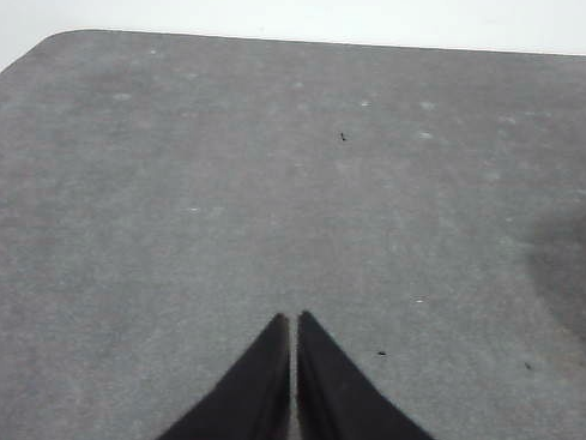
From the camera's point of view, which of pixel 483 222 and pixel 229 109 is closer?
pixel 483 222

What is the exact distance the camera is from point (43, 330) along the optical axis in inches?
10.88

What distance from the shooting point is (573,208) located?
400 millimetres

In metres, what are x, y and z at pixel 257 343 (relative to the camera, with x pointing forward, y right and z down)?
(0.106, -0.007, 0.024)

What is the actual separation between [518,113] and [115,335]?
1.440 ft

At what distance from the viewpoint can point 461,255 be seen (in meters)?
0.34

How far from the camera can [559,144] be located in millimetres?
485

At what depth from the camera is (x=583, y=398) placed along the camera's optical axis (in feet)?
0.85

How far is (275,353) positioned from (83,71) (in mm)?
548

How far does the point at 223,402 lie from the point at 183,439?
1.0cm

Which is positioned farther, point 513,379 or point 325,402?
point 513,379

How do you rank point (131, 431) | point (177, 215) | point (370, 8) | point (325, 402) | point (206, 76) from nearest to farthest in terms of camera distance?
point (325, 402)
point (131, 431)
point (177, 215)
point (206, 76)
point (370, 8)

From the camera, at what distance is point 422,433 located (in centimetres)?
7.7

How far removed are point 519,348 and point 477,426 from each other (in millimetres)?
58

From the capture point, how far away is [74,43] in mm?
646

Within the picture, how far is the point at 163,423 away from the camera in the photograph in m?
0.24

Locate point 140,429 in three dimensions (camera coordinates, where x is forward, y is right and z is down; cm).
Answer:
(23.5, -6.4, 8.8)

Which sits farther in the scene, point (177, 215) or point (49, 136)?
point (49, 136)

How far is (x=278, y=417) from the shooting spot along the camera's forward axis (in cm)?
10.0

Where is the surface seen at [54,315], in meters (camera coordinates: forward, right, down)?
(0.285, -0.123, 0.049)

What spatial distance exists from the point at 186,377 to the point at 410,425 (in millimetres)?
196

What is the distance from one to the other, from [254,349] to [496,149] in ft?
1.38

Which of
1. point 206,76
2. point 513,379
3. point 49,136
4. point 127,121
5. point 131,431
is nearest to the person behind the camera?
point 131,431
